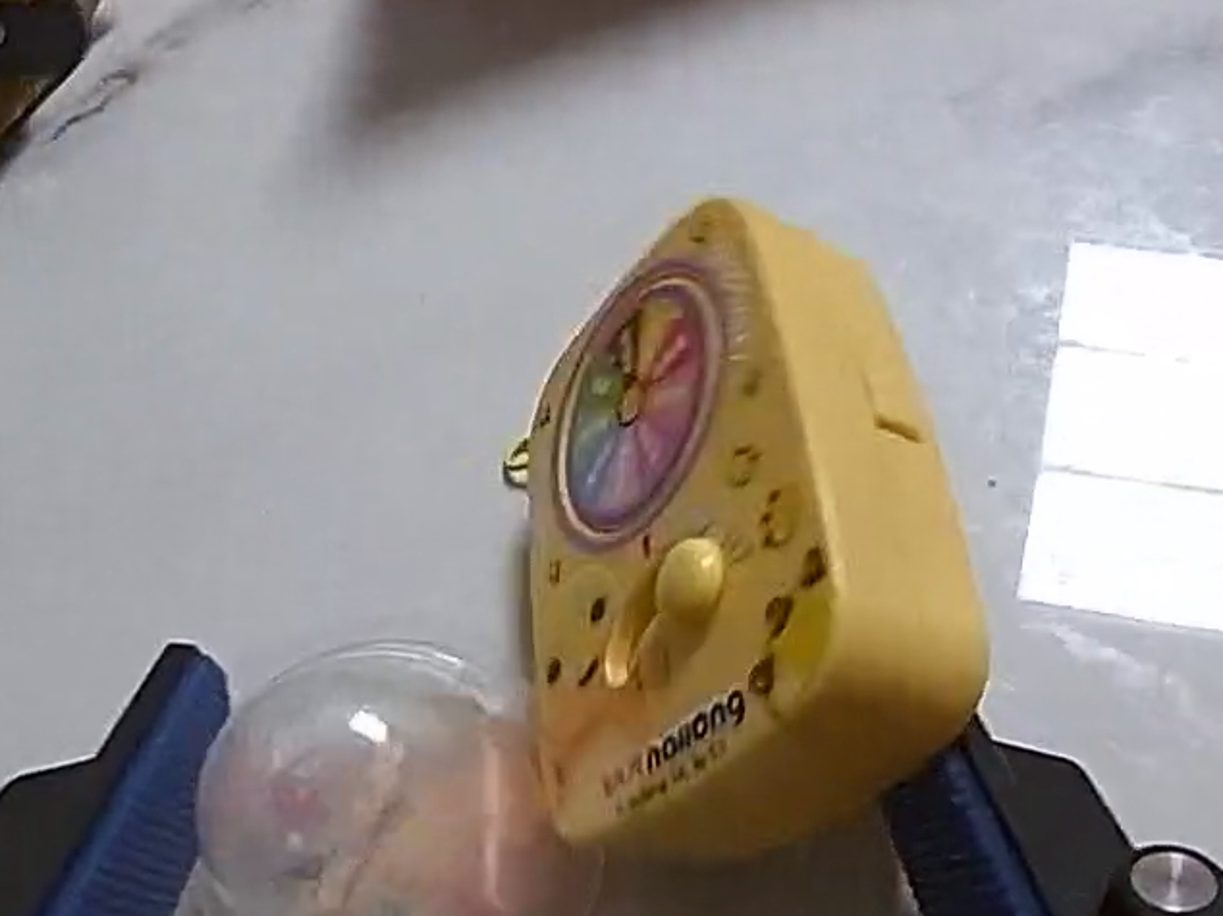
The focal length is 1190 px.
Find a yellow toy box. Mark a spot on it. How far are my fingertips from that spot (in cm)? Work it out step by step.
Where the fingertips would meet: at (555, 690), depth ~ 12.9 cm
Yellow toy box: at (753, 577), depth ~ 9.3 cm
Ahead = object depth - fingertip depth = 9.3 - 12.9 = -3.6 cm
Right of the fingertips ~ 1.5 cm
Down from the fingertips ~ -1.9 cm
Distance = sqrt(ahead**2 + right**2 + down**2) = sqrt((-3.6)**2 + 1.5**2 + (-1.9)**2) = 4.3 cm
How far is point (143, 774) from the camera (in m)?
0.095
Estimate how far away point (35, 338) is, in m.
0.205
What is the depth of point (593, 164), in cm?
19.4
